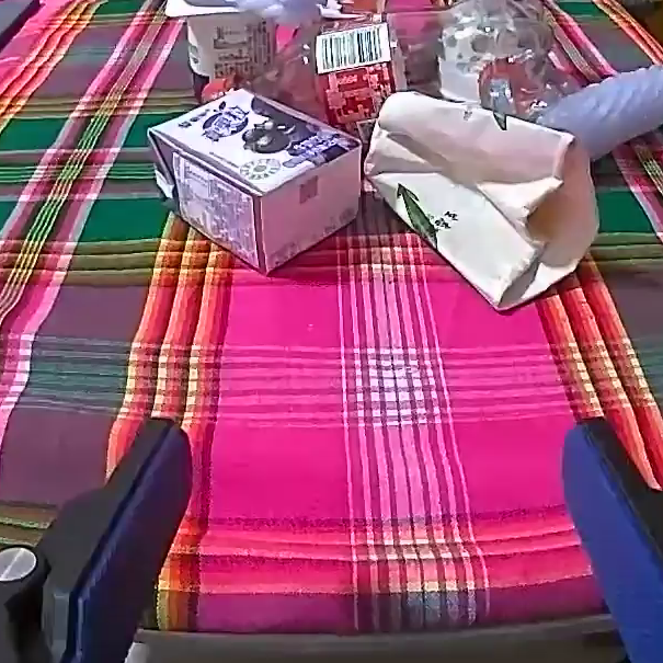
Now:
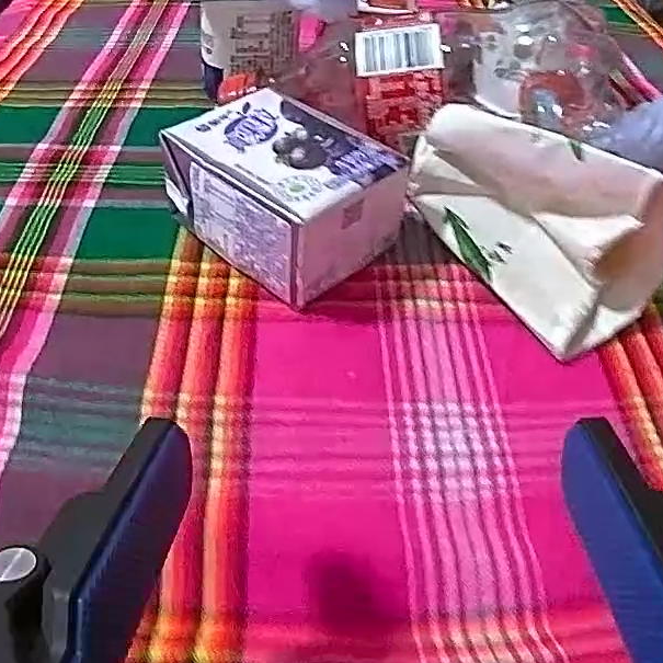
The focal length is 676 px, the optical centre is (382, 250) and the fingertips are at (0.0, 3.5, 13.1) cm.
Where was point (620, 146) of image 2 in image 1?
[563, 122]
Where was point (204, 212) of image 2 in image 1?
[186, 195]
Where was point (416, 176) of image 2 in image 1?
[372, 158]
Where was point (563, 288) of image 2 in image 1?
[505, 249]
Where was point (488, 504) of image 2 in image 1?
[424, 429]
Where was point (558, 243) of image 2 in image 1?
[499, 209]
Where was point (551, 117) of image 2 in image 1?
[504, 101]
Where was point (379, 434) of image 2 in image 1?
[333, 373]
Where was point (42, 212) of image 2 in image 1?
[50, 205]
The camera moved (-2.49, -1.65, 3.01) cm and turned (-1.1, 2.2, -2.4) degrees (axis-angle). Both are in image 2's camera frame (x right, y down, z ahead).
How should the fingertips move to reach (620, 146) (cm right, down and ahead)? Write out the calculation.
In image 1: (563, 122)
Lens distortion: large, but it has little effect on this depth
With the camera's turn undone = (563, 122) rotated by (1.1, -2.2, 2.4) degrees = (541, 117)
Parallax in x = 541 - 620 = -79 px
Pixels from centre = 541 - 382 = 159 px
Depth = (focal length × move right - pixels from centre × move ahead) / parallax = (676 × (-2.49) - 159 × 3.01) / (-79) = (-1683.24 - 478.59) / (-79) = -2161.83 / (-79) = 27.4 cm
Right of the camera ≈ 10.2 cm
Down from the camera ≈ -4.4 cm
From the fingertips = (right, down, depth) - fingertips = (10.2, -4.4, 27.4) - (0.0, 3.5, 13.1) = (10.2, -7.9, 14.3) cm
Between the fingers? no
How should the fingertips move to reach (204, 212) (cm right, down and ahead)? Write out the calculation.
In image 1: (186, 195)
Lens distortion: too large to triangulate
Depth ≈ 21.8 cm
Right of the camera ≈ -5.9 cm
Down from the camera ≈ -1.2 cm
From the fingertips = (right, down, depth) - fingertips = (-5.9, -1.2, 21.8) - (0.0, 3.5, 13.1) = (-5.9, -4.7, 8.7) cm
Between the fingers? no
